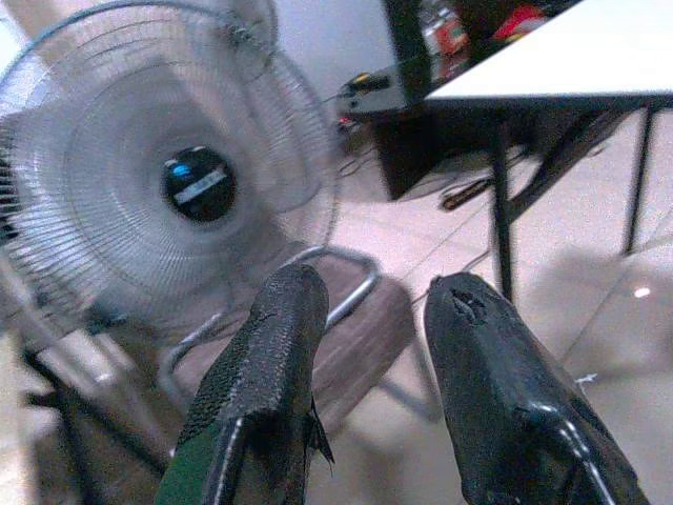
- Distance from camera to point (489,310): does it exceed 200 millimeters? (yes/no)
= no
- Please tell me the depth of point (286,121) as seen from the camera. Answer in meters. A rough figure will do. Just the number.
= 0.54
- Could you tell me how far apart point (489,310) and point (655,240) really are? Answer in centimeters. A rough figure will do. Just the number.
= 123
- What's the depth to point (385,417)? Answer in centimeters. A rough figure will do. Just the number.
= 89
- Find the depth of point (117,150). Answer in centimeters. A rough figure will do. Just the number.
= 48
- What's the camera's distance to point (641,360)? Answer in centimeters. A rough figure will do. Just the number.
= 84
